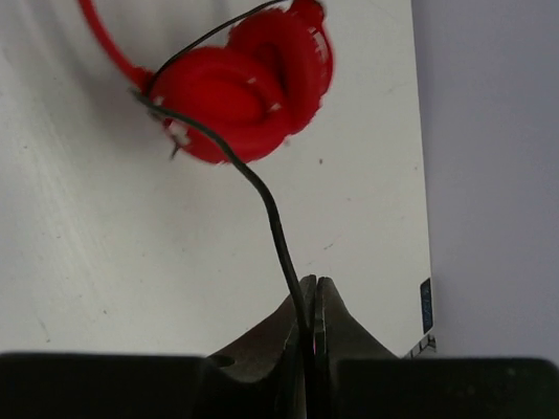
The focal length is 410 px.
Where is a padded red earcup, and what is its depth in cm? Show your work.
Position in the image: (275, 37)
Opposite edges: (253, 15), (320, 106)
Apparent size = √((320 − 253)² + (106 − 15)²) = 113 px
Physical size ≈ 7.4 cm
Depth = focal length × physical size ÷ apparent size = 410 × 7.4 ÷ 113 = 26.8 cm
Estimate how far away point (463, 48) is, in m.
0.549
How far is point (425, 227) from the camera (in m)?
0.698
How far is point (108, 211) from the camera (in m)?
0.344
